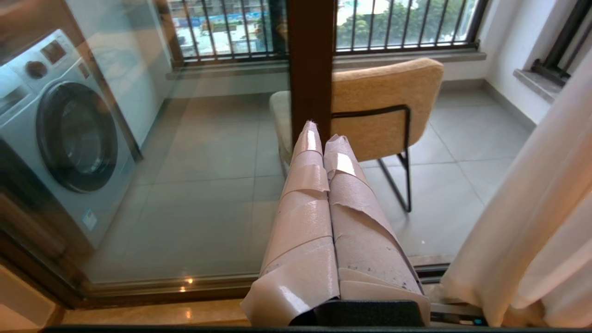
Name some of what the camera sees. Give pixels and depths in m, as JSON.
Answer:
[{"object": "door track", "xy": [166, 289], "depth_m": 1.152}]

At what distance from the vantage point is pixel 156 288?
3.785 feet

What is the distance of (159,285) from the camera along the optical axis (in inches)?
45.23
